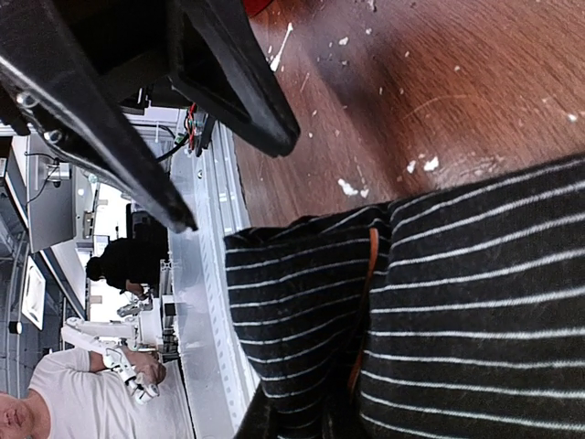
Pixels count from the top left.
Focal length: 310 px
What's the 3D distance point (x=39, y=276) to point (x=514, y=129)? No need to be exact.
4508 mm

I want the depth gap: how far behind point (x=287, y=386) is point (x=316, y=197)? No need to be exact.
50 mm

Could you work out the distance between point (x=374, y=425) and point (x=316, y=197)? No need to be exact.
87 mm

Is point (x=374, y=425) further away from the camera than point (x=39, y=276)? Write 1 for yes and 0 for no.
0

